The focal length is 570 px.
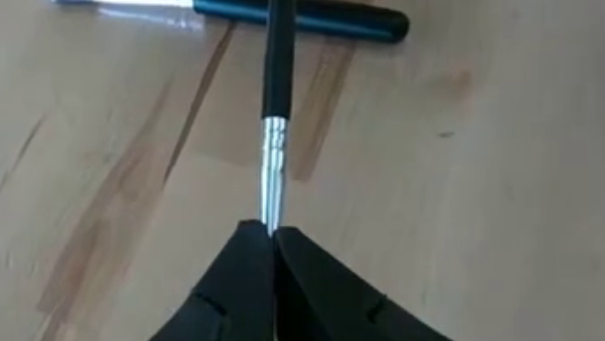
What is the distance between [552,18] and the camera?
18.6 cm

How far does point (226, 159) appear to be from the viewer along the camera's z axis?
17.8cm

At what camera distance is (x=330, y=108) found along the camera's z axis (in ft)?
0.59

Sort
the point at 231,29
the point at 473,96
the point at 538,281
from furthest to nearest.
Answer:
the point at 231,29
the point at 473,96
the point at 538,281

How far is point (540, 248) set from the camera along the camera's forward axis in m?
0.16

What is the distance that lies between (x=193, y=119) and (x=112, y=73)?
0.04 meters

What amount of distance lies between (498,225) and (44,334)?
0.13m

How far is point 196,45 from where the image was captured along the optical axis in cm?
19.7

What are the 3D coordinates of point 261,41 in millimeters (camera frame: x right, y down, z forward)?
(-14, -44, 194)

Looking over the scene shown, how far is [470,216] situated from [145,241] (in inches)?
3.67

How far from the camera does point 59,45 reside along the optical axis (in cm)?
20.5

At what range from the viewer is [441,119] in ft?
0.58

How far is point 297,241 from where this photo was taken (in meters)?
0.10

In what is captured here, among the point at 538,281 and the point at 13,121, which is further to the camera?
the point at 13,121

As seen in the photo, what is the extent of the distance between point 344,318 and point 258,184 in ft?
0.34

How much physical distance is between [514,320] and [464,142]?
0.165 ft

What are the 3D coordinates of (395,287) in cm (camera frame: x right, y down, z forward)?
(2.4, 3.1, 15.7)

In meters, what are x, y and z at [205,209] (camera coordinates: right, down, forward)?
(-0.030, 0.012, 0.172)

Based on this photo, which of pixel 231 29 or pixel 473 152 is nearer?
pixel 473 152

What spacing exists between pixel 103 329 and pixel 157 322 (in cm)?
1.7

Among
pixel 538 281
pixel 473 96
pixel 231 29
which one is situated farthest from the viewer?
pixel 231 29

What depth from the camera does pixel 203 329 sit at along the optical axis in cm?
6.6
